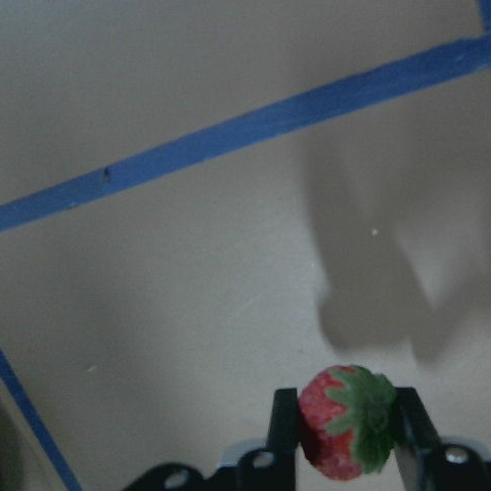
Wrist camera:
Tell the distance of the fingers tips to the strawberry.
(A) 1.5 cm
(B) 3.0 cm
B
